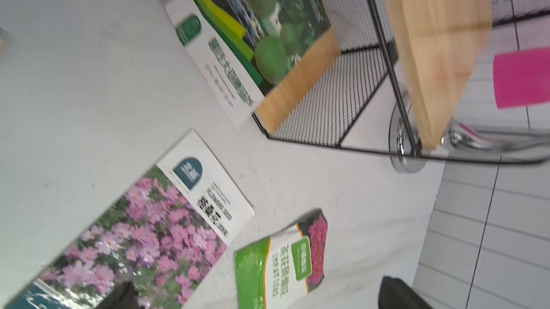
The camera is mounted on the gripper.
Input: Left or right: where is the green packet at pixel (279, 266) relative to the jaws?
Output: right
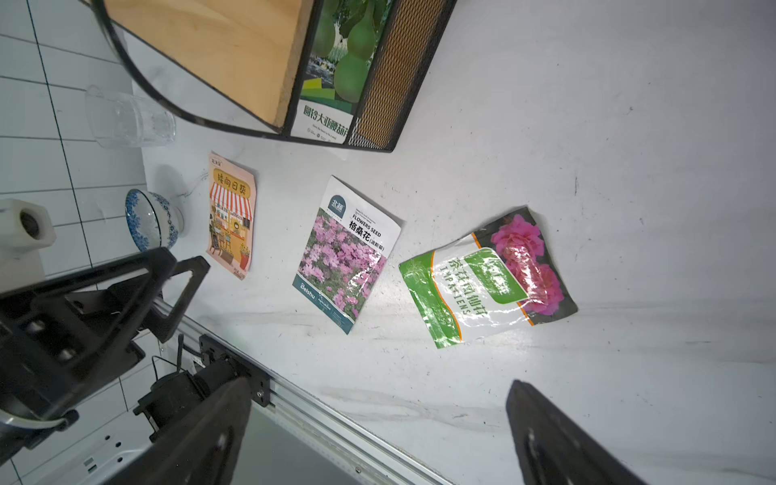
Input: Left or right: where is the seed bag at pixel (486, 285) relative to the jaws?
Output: right
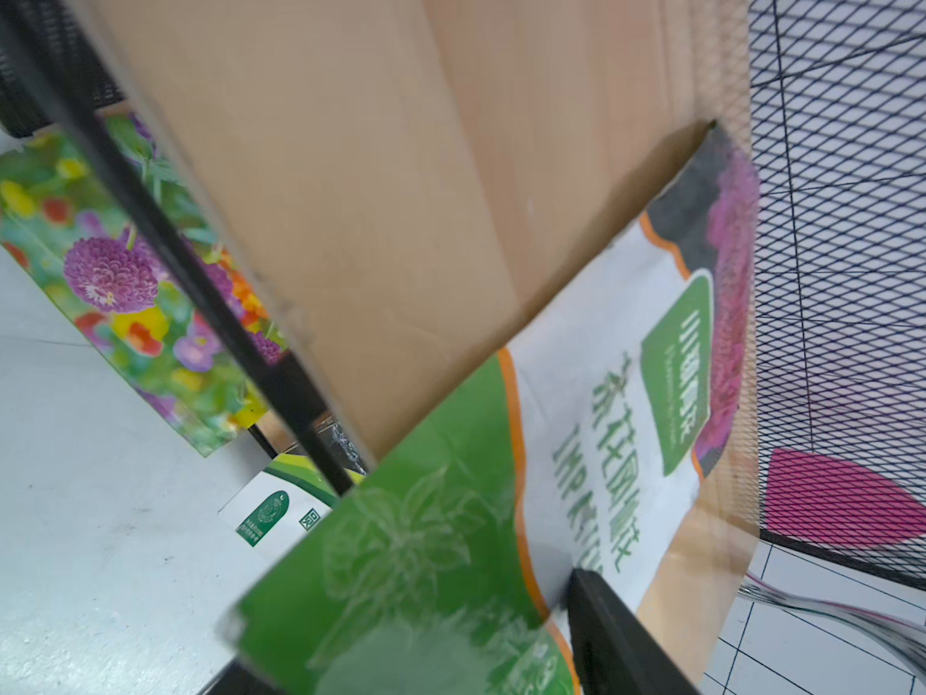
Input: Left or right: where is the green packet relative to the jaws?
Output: left
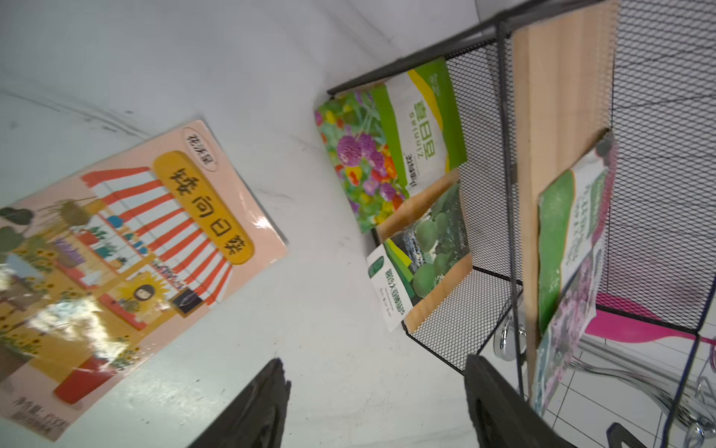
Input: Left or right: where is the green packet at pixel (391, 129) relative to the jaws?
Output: right
